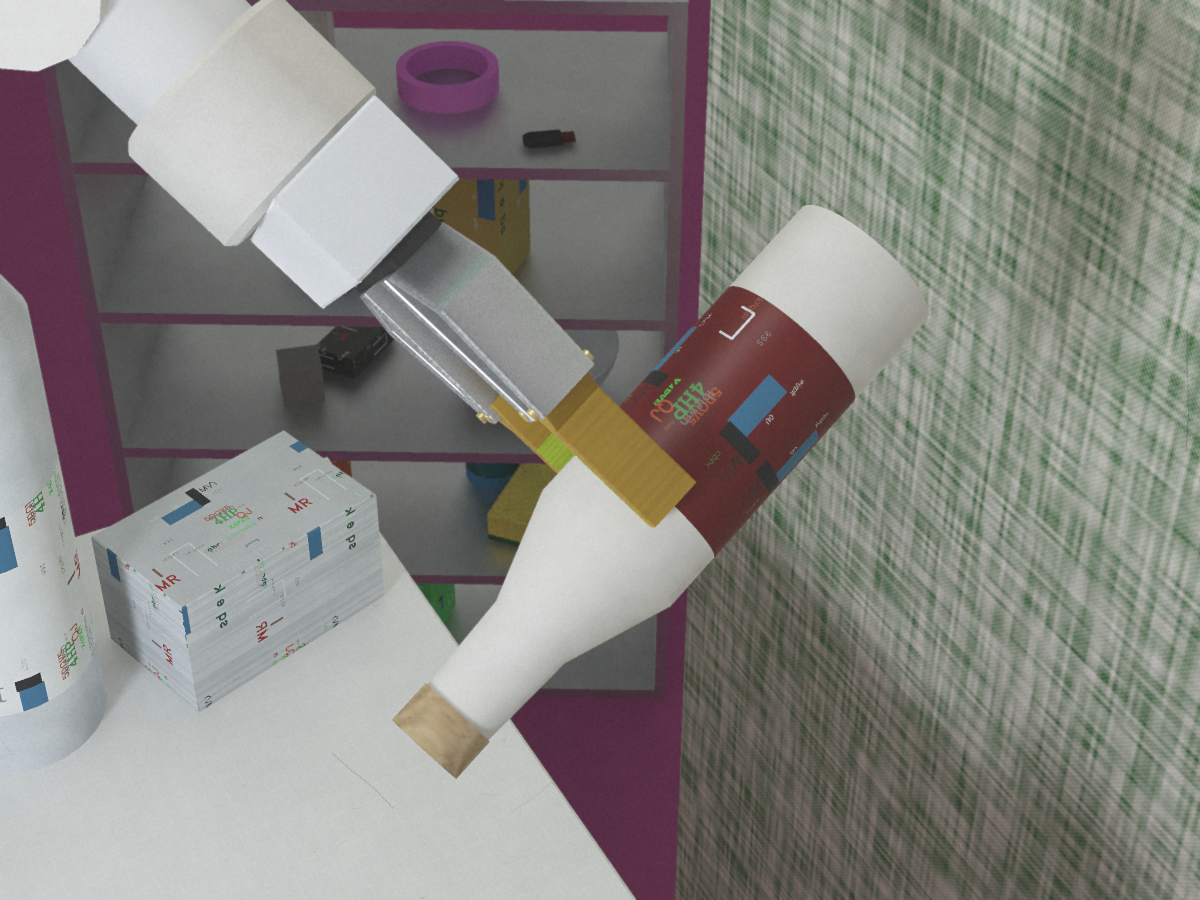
Seen from the camera, the bottle at (718, 432) lies at a depth of 70.3 cm.
From the point at (173, 638) to the bottle at (718, 432) it is 40.9 cm.
Comparing the point at (111, 531) with the point at (49, 362), the object at greater depth is the point at (49, 362).
The direct distance between the point at (356, 838) and the box at (240, 568) works out to 14.4 cm.
